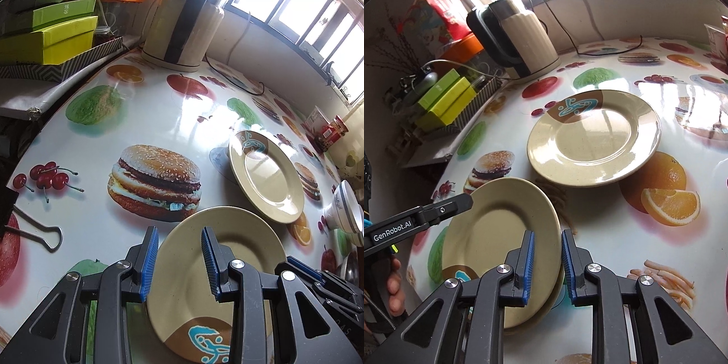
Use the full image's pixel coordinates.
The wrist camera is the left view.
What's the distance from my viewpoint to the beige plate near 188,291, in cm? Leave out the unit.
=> 11.6
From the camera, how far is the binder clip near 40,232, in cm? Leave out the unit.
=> 10.7
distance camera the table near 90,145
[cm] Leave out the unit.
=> 16.5
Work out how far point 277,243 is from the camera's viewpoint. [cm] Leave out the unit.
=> 15.1
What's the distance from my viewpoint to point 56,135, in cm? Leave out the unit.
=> 15.6
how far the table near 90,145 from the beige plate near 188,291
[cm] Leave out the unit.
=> 17.0
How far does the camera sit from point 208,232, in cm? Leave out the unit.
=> 10.7
